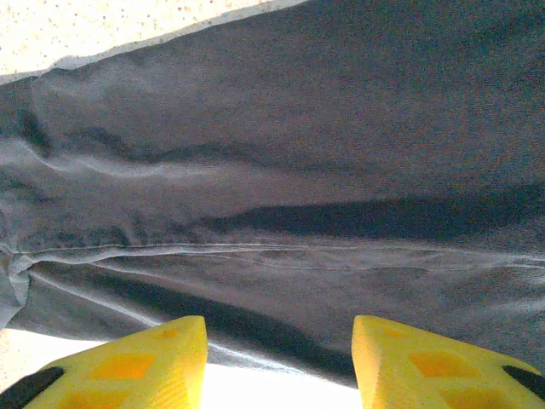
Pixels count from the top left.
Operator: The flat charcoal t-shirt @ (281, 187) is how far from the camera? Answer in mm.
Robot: Approximately 195 mm.
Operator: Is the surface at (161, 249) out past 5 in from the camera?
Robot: yes
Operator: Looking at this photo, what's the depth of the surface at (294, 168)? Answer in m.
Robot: Maybe 0.189 m.
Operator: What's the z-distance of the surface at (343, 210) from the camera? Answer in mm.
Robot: I'd say 184 mm.
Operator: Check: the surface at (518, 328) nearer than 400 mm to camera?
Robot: yes
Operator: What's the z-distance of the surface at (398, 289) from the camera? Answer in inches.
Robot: Depth: 7.4 in.
